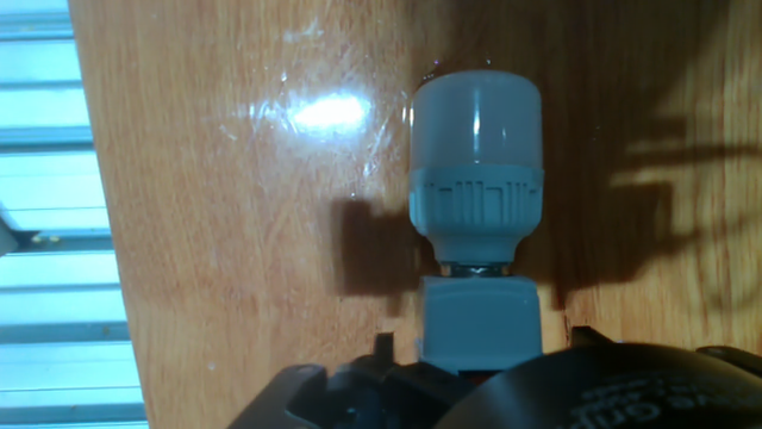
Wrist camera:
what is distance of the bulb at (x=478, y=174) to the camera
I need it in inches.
7.0 inches
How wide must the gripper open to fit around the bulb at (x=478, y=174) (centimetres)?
4.5 centimetres
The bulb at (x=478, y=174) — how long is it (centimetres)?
6.7 centimetres
